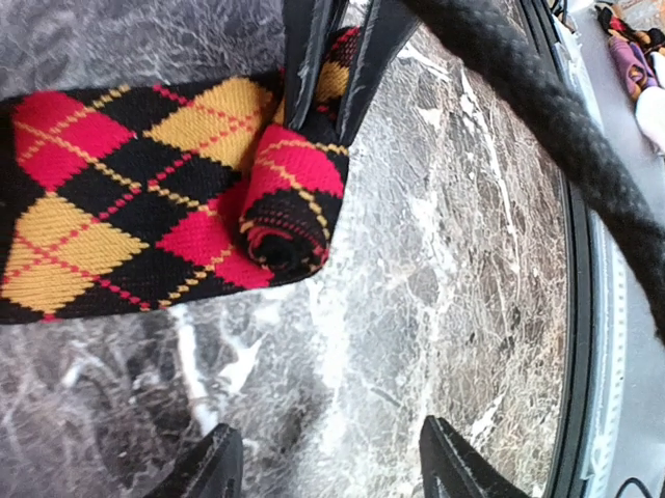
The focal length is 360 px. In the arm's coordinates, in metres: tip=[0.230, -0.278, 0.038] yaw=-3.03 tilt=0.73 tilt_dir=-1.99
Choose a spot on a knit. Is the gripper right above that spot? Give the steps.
Knit: pixel (160, 196)
Going straight down, the gripper lands at: (301, 417)
Error right in the picture ≈ -0.049 m
Error up in the picture ≈ 0.072 m
Picture right, in the arm's axes = (cos(yaw), sin(yaw)) = (cos(-3.03), sin(-3.03)) = (-0.994, -0.111)
Picture up, in the arm's axes = (-sin(yaw), cos(yaw)) = (0.111, -0.994)
Move = error right · picture right + error up · picture up = -0.049 · (-0.994, -0.111) + 0.072 · (0.111, -0.994) = (0.057, -0.066) m
New position = tip + move = (0.230, -0.278) + (0.057, -0.066) = (0.287, -0.344) m
Distance to move = √(0.057² + (-0.066)²) = 0.087 m
Lined up (within 0.02 m)? 0.087 ≥ 0.02, so no
